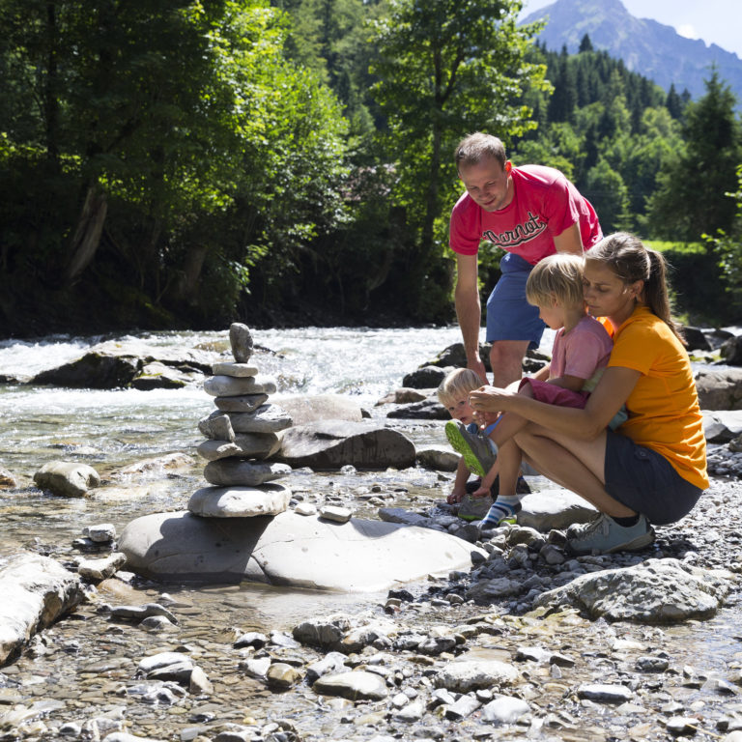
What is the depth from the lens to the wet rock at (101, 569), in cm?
378.7
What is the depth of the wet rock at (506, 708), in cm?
229.7
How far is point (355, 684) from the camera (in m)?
2.508
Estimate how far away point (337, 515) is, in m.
4.332
